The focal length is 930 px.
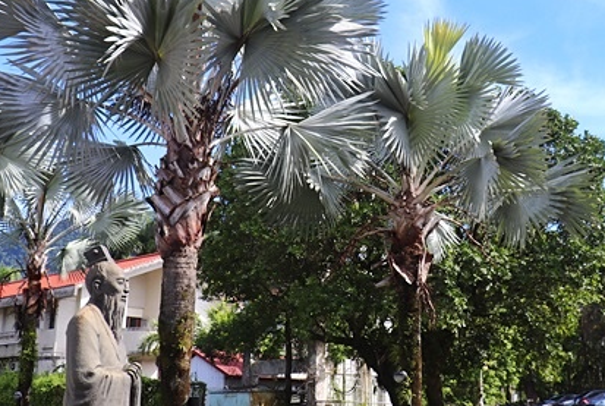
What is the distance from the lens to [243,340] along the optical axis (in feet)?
88.6

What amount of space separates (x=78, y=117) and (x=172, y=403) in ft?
11.9

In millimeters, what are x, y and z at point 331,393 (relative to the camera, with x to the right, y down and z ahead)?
(1034, 6613, 32524)

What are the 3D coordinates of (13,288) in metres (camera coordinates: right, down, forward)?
(-13.56, 4.00, 45.31)

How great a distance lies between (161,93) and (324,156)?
258cm

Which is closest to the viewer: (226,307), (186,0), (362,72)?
(186,0)

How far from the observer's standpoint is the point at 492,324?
2390cm

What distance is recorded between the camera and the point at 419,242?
14.2 metres

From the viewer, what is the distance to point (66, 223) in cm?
2282

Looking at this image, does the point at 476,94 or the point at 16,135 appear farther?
the point at 476,94

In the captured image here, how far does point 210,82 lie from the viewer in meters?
11.3

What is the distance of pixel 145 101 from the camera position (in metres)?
11.7

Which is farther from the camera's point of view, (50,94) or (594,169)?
(594,169)

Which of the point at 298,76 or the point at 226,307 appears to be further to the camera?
the point at 226,307

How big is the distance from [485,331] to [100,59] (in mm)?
16065

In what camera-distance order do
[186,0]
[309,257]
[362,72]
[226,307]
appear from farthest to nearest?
[226,307] → [309,257] → [362,72] → [186,0]

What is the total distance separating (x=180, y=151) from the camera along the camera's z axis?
36.3 ft

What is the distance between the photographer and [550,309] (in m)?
24.2

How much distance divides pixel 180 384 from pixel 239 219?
13634 mm

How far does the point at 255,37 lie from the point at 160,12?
1323 millimetres

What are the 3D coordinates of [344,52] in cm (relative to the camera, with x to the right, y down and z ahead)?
(53, -189, 1163)

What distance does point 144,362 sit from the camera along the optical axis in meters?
35.6

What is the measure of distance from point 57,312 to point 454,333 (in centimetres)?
1954
